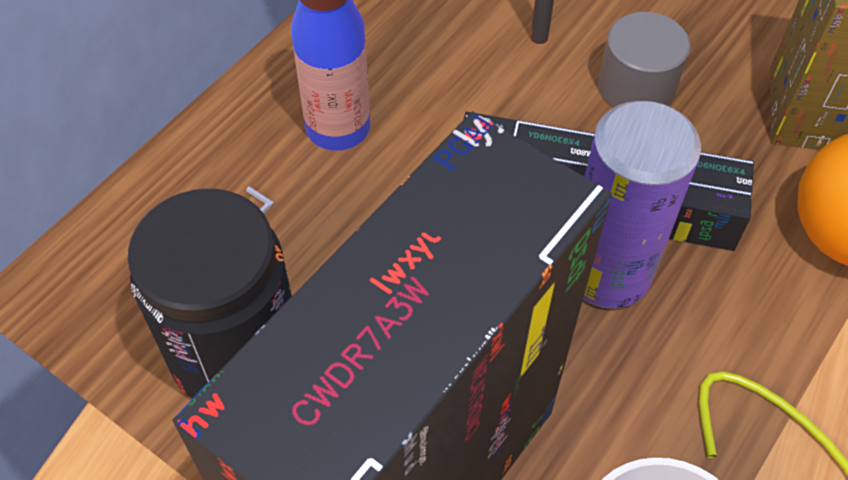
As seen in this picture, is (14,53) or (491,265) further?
(14,53)

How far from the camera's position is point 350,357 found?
35.2 cm

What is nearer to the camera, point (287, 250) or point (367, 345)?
point (367, 345)

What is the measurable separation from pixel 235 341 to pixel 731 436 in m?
0.277

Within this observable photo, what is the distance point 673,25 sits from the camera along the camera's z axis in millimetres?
671

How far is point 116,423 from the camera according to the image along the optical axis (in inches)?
22.31

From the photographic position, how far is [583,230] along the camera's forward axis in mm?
384

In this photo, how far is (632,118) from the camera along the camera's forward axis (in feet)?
1.686

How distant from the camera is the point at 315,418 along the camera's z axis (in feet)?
1.113

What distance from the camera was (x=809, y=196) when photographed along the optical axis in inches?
23.44

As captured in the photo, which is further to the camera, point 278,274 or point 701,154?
point 701,154

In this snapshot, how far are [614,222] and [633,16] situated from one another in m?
0.204

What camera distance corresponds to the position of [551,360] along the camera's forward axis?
18.82 inches

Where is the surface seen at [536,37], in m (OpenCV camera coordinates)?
(0.079, -0.143, 0.719)

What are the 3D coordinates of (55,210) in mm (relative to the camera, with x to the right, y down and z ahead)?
(-384, -31, 1059)

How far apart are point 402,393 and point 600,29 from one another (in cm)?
45.7

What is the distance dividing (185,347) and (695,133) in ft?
0.907
